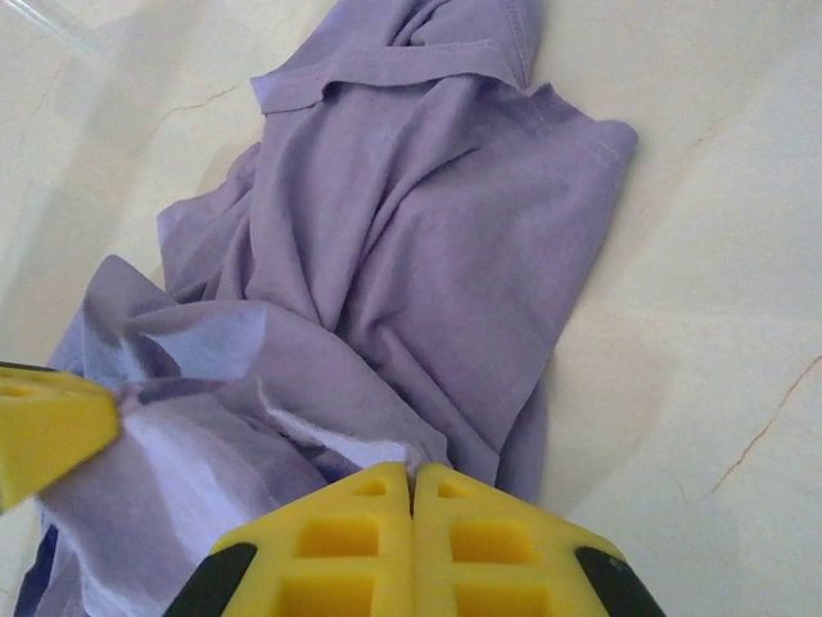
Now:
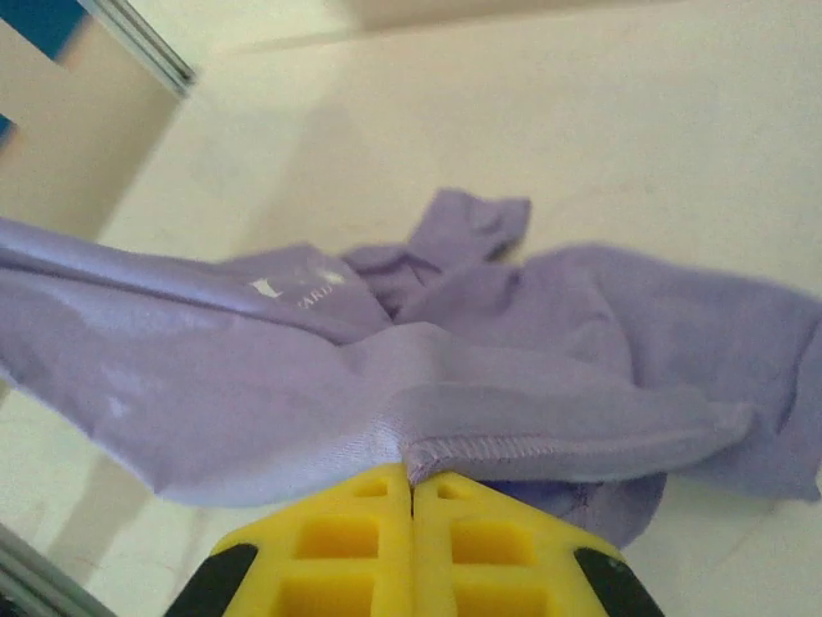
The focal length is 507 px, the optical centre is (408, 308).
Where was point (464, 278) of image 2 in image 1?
[304, 126]
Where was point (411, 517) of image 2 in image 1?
on the gripper
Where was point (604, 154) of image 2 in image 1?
out of view
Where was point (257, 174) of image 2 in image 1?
[78, 73]
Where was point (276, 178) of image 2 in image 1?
[98, 71]
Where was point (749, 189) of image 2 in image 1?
out of view
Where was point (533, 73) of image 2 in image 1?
out of view
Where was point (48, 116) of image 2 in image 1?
out of view
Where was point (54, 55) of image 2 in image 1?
out of view
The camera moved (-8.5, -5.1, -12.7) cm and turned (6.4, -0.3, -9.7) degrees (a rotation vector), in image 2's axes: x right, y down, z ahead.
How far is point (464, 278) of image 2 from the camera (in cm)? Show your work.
Same point in image 1: (304, 126)
Lens distortion: small
Corrected for the turn = (304, 126) rotated by (-6.4, 0.3, 9.7) degrees = (337, 174)
Disparity in x = 337 - 464 = -127 px
Pixels from centre = 337 - 408 = -71 px
Depth = (focal length × move right - pixels from centre × move ahead) / disparity = (507 × (-8.5) - (-71) × (-12.7)) / (-127) = (-4309.5 - 901.7) / (-127) = -5211.2 / (-127) = 41.0 cm
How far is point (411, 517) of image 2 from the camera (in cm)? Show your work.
Same point in image 1: it moves with the camera, so can't triangulate
Estimated depth ≈ 7.1 cm
